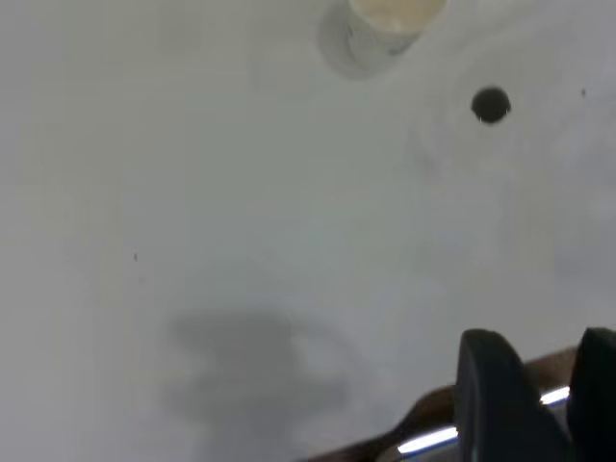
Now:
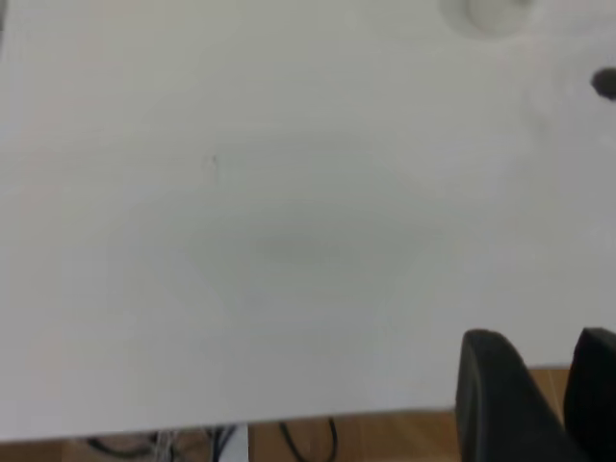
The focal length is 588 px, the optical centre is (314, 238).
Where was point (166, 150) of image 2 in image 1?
[78, 258]
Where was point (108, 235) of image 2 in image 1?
[49, 358]
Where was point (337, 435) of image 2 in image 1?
hidden
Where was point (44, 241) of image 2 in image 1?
out of view
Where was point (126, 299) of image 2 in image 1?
[87, 415]
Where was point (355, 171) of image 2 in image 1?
[266, 242]
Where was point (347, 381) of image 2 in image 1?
[299, 441]
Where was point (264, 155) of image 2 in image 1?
[176, 243]
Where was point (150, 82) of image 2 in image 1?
[38, 184]
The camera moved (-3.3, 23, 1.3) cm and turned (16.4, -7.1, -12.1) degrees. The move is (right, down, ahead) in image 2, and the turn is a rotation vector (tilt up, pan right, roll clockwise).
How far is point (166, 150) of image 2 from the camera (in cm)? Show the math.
Same point in image 1: (78, 258)
Lens distortion: small
Without the rotation = (78, 258) rotated by (-16.4, 7.1, 12.1) degrees = (135, 384)
Parallax in y = 384 - 150 = 234 px
Pixels from centre = 384 - 238 = 146 px
Depth = (focal length * move down - pixels from centre * move ahead) / parallax = (588 * 23 - 146 * 1.3) / 234 = (13524 - 189.8) / 234 = 13334.2 / 234 = 57.0 cm
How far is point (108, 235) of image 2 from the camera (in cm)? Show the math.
Same point in image 1: (49, 358)
Lens distortion: small
Without the rotation = (49, 358) rotated by (-16.4, 7.1, 12.1) degrees = (75, 481)
Parallax in y = 481 - 235 = 246 px
Pixels from centre = 481 - 238 = 243 px
Depth = (focal length * move down - pixels from centre * move ahead) / parallax = (588 * 23 - 243 * 1.3) / 246 = (13524 - 315.9) / 246 = 13208.1 / 246 = 53.7 cm
